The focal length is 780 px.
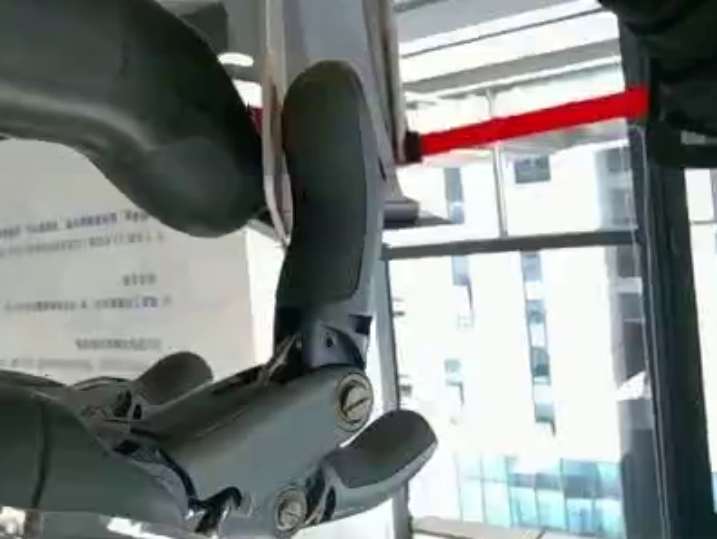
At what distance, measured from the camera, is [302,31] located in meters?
1.24

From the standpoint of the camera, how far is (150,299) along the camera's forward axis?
362.7 centimetres

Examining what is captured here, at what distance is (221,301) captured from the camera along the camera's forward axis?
3.39 m

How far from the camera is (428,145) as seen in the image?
1.65 meters

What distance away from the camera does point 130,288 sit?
3.69 m

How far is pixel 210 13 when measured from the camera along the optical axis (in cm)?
335.7

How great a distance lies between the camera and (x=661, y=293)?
3190 millimetres

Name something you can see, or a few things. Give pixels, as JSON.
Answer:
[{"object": "thin white card", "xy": [266, 15]}]
